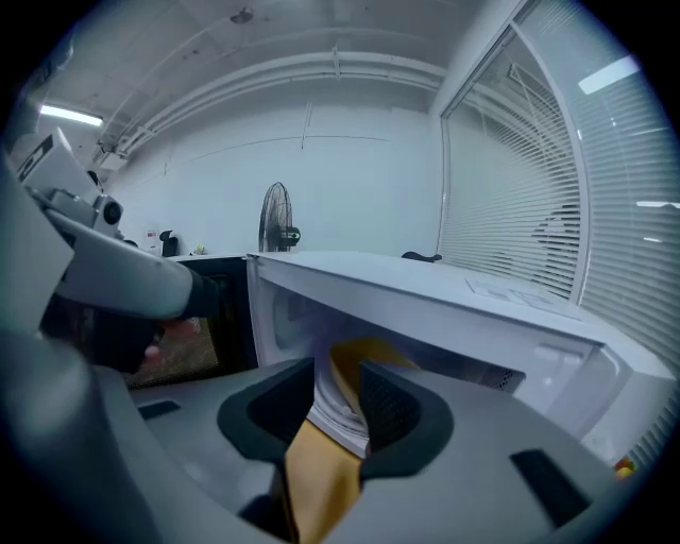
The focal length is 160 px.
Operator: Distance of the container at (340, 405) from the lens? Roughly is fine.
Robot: 8in
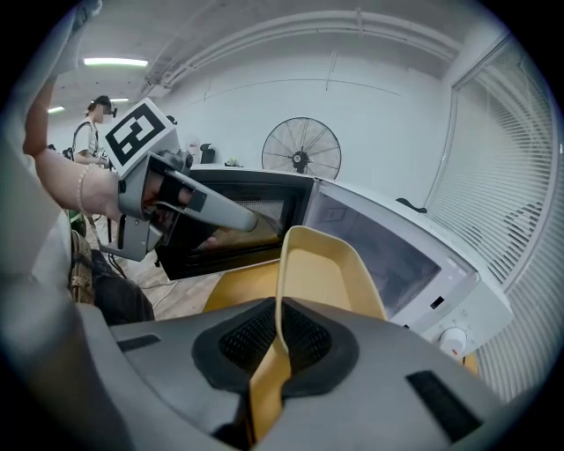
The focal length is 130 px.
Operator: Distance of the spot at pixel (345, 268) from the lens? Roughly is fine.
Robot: 7in
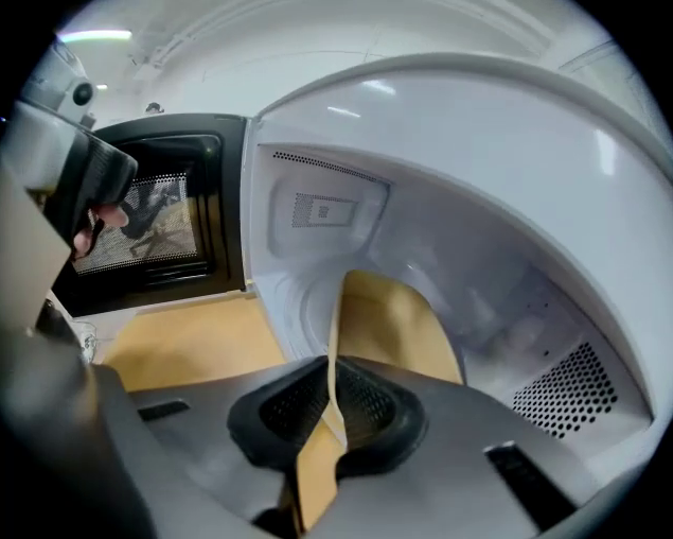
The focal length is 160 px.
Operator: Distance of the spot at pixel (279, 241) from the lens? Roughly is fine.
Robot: 9in
